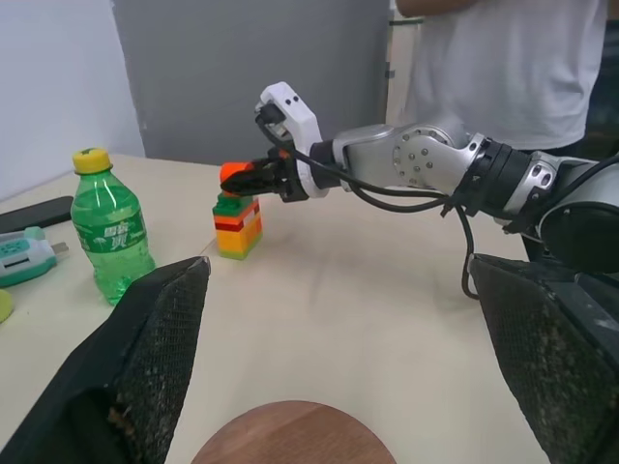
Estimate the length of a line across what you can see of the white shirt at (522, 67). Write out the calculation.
Actual span ≈ 37.4 cm
Edges: (416, 48), (595, 80)
Apparent span = √((595 − 416)² + (80 − 48)²) = 182 px
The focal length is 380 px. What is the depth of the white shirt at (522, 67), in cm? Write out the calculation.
Depth = focal length × actual span ÷ apparent span = 380 × 37.4 ÷ 182 = 78.1 cm
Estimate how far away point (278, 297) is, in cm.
38.3
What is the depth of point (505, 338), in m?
0.084
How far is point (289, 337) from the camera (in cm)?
34.0
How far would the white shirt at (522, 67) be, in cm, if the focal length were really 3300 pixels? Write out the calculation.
Depth = focal length × actual span ÷ apparent span = 3300 × 37.4 ÷ 182 = 678.1 cm
